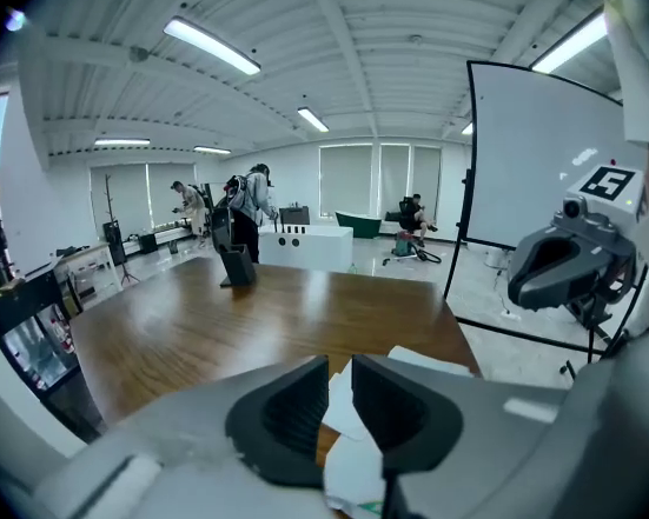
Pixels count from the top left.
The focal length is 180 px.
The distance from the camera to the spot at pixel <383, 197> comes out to 4.33 m.
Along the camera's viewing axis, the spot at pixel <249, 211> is 1.66 m out.
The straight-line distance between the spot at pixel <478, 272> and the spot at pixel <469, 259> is 0.64 m.
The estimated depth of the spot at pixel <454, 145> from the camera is 3.23 m.
